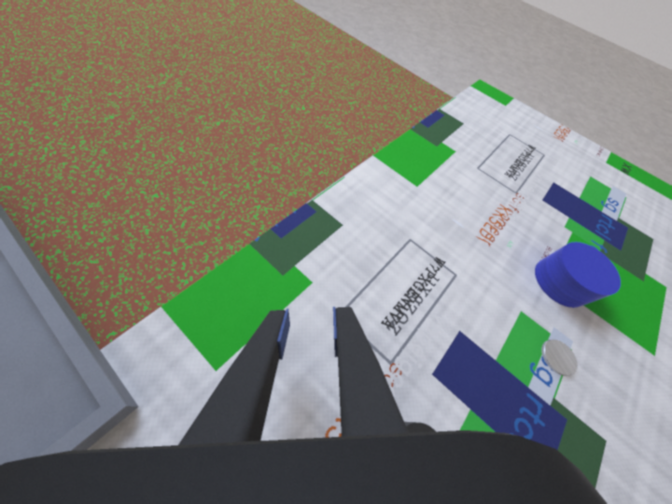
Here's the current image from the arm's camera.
Operator: What's the distance to the coin at x=559, y=357 from the camera position in inches? Leave out the unit.
Robot: 6
Operator: What's the distance to the cylinder at x=577, y=275 from the camera position in inches? Leave out the unit.
Robot: 6
Operator: What's the distance to the surface at x=666, y=287 from the camera position in inches? Leave out the unit.
Robot: 8
Operator: What's the distance to the surface at x=326, y=190 from the camera position in inches? Leave out the unit.
Robot: 8
Operator: What's the distance to the surface at x=642, y=337 from the camera position in inches? Leave out the unit.
Robot: 7
Operator: What's the distance to the surface at x=172, y=254 from the camera position in inches? Leave out the unit.
Robot: 6
Operator: depth from camera for the surface at x=336, y=182
Measure in inches. Leave out the unit.
Robot: 8
Operator: whats closer to the camera the surface at x=223, y=195 or the surface at x=407, y=175
Robot: surface at x=223, y=195
